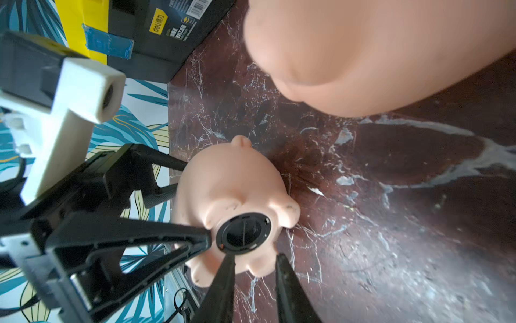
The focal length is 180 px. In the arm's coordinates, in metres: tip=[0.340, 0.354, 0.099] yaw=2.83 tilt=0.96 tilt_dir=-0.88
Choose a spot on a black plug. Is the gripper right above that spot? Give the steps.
Black plug: at (243, 233)
Spot straight below the gripper: (335, 225)
Gap right in the picture ≈ -0.038 m
Gap up in the picture ≈ -0.002 m
Picture right, in the arm's axes = (cos(yaw), sin(yaw)) = (cos(2.83), sin(2.83)) = (-0.952, 0.307)
Picture up, in the arm's axes = (-sin(yaw), cos(yaw)) = (-0.307, -0.952)
Move = gap right × picture right + gap up × picture up = -0.038 × (-0.952, 0.307) + (-0.002) × (-0.307, -0.952) = (0.037, -0.010) m
Goal = tip + move = (0.340, 0.354) + (0.037, -0.010) = (0.377, 0.344) m
Length of the move = √(0.037² + (-0.010)²) = 0.038 m
Lined up (within 0.02 m)? 0.038 ≥ 0.02, so no
